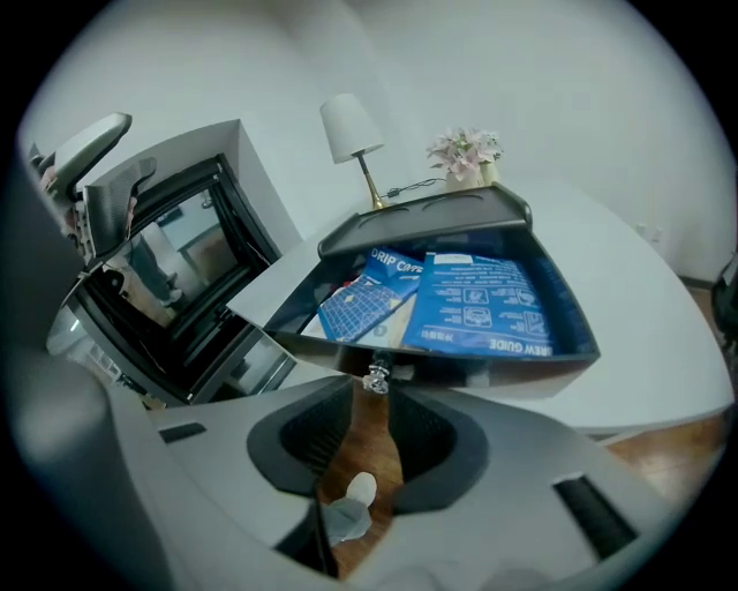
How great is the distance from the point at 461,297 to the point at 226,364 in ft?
3.370

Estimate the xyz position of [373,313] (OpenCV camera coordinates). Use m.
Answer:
(0.001, 0.018, 0.146)

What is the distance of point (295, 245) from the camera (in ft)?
2.542

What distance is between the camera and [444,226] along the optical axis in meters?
0.153

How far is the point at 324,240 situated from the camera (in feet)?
0.745

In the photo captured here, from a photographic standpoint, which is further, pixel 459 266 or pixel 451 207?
pixel 451 207

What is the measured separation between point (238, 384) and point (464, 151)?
155.3 centimetres

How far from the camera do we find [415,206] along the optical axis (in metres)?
0.239

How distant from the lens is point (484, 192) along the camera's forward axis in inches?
7.46

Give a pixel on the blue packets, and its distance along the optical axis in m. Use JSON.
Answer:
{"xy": [477, 301], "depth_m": 0.106}

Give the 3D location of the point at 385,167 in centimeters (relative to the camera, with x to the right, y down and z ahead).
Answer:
(8.1, -71.9, 87.5)

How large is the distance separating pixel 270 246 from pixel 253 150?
47.8 centimetres

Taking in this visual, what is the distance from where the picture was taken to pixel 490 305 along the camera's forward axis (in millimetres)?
100

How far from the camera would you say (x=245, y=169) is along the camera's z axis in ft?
1.866

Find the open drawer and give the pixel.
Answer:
(461, 368)

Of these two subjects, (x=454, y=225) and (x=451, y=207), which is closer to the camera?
(x=454, y=225)

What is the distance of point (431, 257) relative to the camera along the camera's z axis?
0.518 feet

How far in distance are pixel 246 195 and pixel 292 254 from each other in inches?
19.36

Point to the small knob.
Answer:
(378,378)

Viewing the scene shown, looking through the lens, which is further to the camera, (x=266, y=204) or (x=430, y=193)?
(x=266, y=204)
